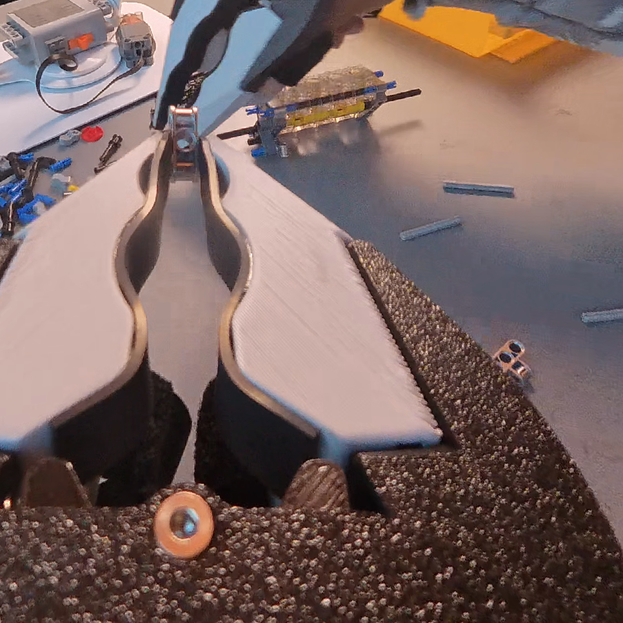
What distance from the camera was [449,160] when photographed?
356 mm

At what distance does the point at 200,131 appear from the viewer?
28.2 cm

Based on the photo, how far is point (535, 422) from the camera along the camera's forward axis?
3.12 inches

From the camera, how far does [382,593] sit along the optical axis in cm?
5.7

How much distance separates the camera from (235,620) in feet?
0.17

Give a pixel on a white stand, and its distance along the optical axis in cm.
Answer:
(38, 111), 33.9 cm

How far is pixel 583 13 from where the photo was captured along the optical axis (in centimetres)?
25.5

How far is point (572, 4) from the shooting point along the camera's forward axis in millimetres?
252

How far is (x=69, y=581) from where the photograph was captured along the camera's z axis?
51 millimetres

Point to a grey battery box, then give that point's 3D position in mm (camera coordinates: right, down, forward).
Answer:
(53,22), at (-201, -227, 339)
